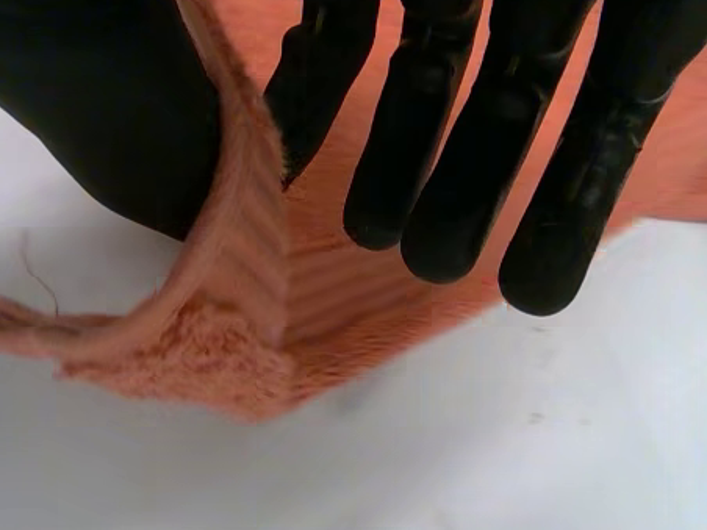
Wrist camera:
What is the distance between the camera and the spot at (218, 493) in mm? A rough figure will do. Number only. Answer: 169
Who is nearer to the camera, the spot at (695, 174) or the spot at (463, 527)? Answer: spot at (463, 527)
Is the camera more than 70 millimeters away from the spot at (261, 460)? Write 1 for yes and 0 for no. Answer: 1
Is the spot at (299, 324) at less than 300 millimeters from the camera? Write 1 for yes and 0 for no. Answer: 1
